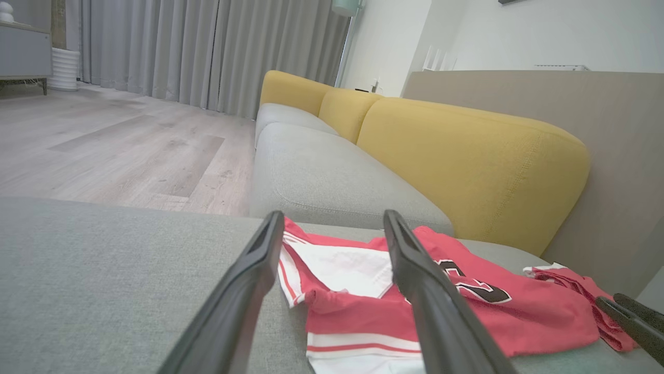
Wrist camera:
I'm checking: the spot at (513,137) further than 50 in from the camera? No.
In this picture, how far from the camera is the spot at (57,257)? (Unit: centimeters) 22.2 cm or so.
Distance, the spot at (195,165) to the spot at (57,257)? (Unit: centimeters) That's roughly 136.7 cm.
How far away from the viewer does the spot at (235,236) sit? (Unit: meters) Its depth is about 0.330 m.
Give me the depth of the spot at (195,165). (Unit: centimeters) Its depth is about 145.8 cm.
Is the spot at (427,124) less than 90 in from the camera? Yes.
